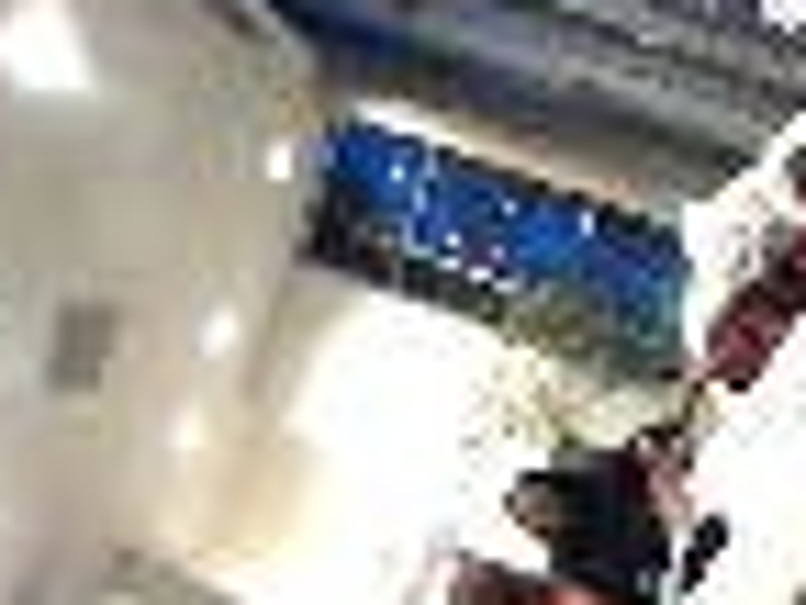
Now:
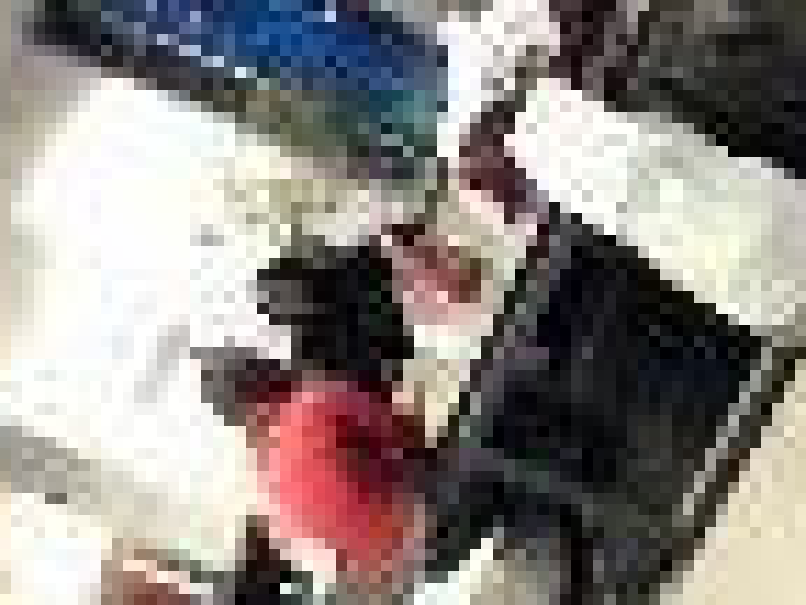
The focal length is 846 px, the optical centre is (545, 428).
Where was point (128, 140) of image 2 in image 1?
[392, 350]
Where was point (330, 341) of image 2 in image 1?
[587, 553]
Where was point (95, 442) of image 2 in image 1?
out of view
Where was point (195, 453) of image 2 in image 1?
out of view
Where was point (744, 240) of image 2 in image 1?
moved
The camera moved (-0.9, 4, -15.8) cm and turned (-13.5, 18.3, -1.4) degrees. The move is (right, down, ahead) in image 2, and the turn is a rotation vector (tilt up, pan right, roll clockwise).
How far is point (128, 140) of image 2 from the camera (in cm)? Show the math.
Same point in image 1: (392, 350)
Lens distortion: too large to triangulate
Estimated depth ~ 581.4 cm
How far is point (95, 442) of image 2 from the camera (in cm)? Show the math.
Same point in image 1: out of view, so can't triangulate
Estimated depth ~ 602.1 cm
